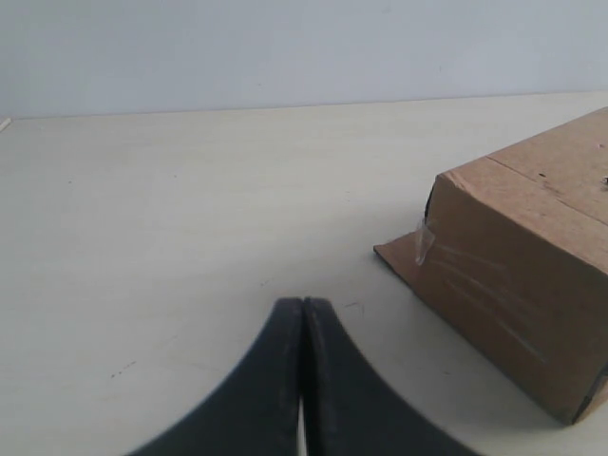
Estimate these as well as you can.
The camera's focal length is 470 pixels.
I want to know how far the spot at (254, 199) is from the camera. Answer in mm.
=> ~463 millimeters
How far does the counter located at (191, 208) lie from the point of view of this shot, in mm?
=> ~451 millimeters
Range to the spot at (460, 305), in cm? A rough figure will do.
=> ~31 centimeters
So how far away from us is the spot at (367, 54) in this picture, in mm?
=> ~619 millimeters
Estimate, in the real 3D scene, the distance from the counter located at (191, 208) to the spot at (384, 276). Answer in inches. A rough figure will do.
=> ~8 inches
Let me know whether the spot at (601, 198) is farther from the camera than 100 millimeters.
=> Yes
